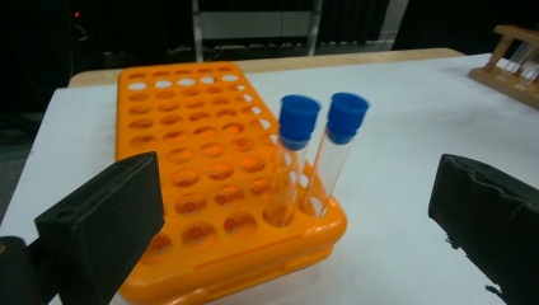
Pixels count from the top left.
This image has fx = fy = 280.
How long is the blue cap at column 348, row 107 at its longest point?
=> 2.2 cm
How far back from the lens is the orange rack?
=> 23.3 cm
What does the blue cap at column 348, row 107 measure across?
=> 1.5 cm
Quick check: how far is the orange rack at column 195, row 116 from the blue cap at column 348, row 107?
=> 15.2 cm
